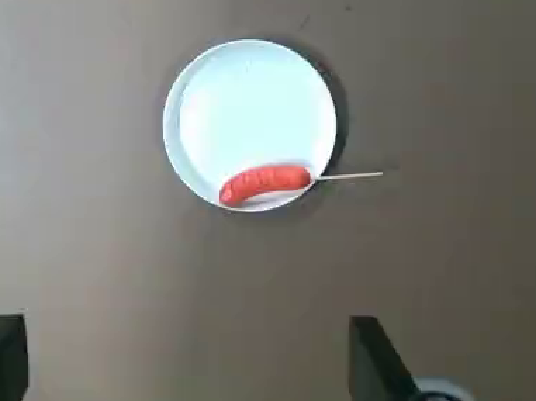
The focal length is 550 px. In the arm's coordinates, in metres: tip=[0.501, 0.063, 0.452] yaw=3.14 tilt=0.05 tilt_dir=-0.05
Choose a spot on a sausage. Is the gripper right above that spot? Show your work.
Sausage: pixel (265, 186)
Going straight down, the gripper lands at: (236, 134)
Offset right in the image ≈ 0.031 m
Offset up in the image ≈ -0.053 m
Image right, in the arm's axes = (cos(yaw), sin(yaw)) = (cos(3.14), sin(3.14)) = (-1.000, 0.002)
Image up, in the arm's axes = (-sin(yaw), cos(yaw)) = (-0.002, -1.000)
Move = offset right · image right + offset up · image up = 0.031 · (-1.000, 0.002) + (-0.053) · (-0.002, -1.000) = (-0.031, 0.053) m
Target = tip + move = (0.501, 0.063) + (-0.031, 0.053) = (0.470, 0.116) m
Length of the move = √((-0.031)² + 0.053²) = 0.061 m
Lined up (within 0.02 m)? 0.061 ≥ 0.02, so no
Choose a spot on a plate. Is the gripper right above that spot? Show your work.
Plate: pixel (246, 114)
Going straight down, the gripper lands at: (236, 134)
Offset right in the image ≈ 0.012 m
Offset up in the image ≈ 0.021 m
Image right, in the arm's axes = (cos(yaw), sin(yaw)) = (cos(3.14), sin(3.14)) = (-1.000, 0.002)
Image up, in the arm's axes = (-sin(yaw), cos(yaw)) = (-0.002, -1.000)
Move = offset right · image right + offset up · image up = 0.012 · (-1.000, 0.002) + 0.021 · (-0.002, -1.000) = (-0.012, -0.021) m
Target = tip + move = (0.501, 0.063) + (-0.012, -0.021) = (0.489, 0.042) m
Length of the move = √((-0.012)² + (-0.021)²) = 0.024 m
Lined up (within 0.02 m)? 0.024 ≥ 0.02, so no
